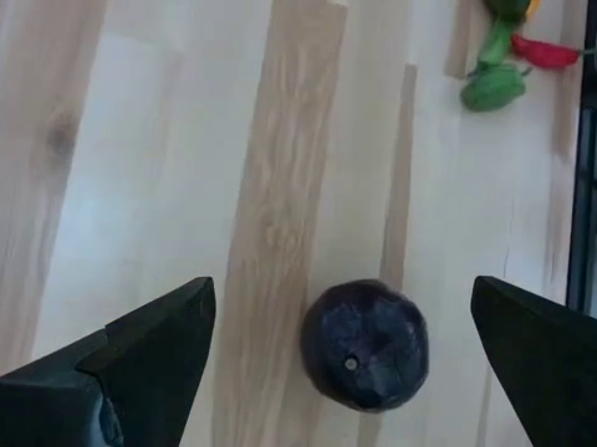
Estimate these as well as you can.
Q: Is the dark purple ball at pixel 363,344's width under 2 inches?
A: No
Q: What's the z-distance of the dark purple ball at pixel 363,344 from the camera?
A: ~189 millimeters
